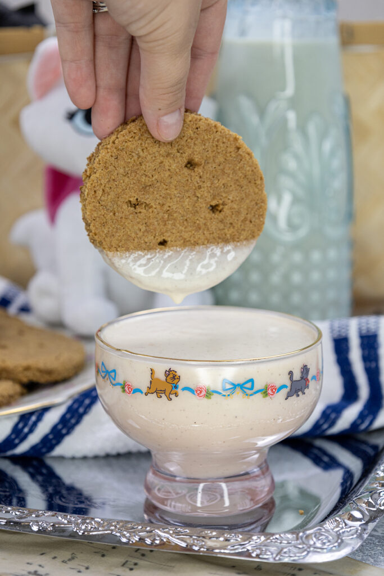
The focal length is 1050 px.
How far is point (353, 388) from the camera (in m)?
0.579
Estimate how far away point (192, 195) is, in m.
0.478
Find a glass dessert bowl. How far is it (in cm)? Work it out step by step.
Location: (208, 403)
Edges: (202, 524), (213, 306)
Size in pixels = √((213 - 202)² + (524 - 306)²) = 218 px
Real size ≈ 9.7 cm
Depth = focal length · real size / size in pixels = 1050 · 9.7 / 218 = 46.7 cm
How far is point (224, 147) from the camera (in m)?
0.478
